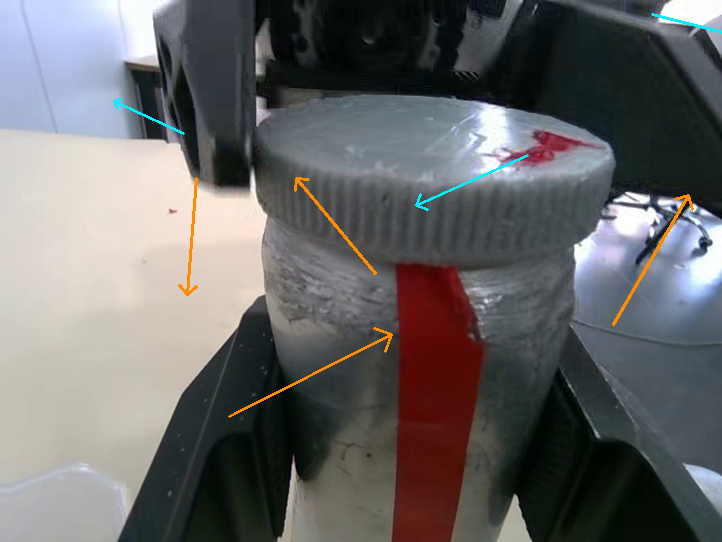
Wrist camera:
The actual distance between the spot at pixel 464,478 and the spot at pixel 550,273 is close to 3.2cm.
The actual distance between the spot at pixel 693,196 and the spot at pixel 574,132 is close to 2.2cm.
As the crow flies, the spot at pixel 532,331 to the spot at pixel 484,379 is 0.9cm.
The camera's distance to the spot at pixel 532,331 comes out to 5.7cm.
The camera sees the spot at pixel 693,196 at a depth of 6.7cm.
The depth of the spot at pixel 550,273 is 5.7cm.
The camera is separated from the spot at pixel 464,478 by 6.4cm.
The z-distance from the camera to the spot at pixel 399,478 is 6.3cm.
